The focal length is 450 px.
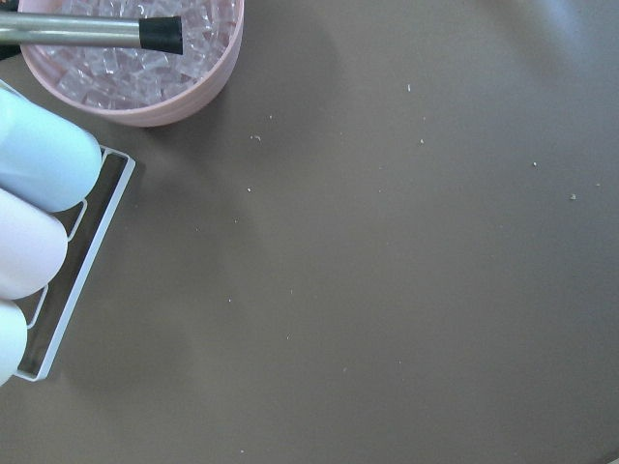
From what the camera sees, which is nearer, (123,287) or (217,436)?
(217,436)

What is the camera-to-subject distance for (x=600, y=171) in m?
0.44

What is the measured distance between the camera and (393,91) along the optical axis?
0.46 metres

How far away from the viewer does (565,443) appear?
39.7 cm

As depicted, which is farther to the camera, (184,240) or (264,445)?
(184,240)

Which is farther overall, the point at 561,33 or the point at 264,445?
the point at 561,33

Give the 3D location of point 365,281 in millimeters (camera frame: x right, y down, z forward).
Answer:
(52, 45, 427)

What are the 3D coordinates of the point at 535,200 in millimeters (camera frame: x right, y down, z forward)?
(218, -33, 435)

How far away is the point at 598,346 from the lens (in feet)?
1.35

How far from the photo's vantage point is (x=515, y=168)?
1.448ft

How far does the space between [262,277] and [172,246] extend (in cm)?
9.4

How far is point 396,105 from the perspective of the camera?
17.96 inches

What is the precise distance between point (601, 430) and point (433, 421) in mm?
149

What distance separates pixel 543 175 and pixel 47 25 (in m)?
0.44

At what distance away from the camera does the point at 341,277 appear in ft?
1.40

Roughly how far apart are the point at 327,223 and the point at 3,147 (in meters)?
0.27

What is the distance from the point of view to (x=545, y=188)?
1.434 ft

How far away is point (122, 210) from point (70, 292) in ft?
0.30

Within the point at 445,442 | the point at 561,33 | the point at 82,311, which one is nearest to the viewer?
the point at 445,442

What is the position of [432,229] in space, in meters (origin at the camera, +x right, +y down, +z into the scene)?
(0.118, -0.005, 0.434)

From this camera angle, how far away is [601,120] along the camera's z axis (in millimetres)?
447

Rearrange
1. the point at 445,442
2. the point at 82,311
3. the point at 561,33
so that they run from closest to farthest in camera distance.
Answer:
the point at 445,442
the point at 82,311
the point at 561,33

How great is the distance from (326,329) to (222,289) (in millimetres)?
105
